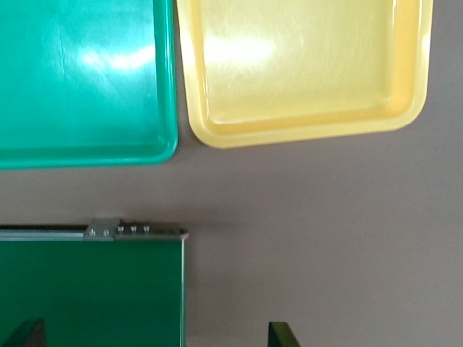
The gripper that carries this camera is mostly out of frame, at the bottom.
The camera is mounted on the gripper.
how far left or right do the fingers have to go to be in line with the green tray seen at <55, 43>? 13.2 cm to the left
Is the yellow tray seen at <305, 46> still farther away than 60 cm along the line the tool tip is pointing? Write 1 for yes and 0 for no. 0
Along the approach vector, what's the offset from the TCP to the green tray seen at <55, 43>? about 28.7 cm
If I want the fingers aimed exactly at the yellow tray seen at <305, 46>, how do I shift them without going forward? 15.0 cm to the right; 19.3 cm up
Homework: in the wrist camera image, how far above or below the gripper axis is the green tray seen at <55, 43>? 19.6 cm up
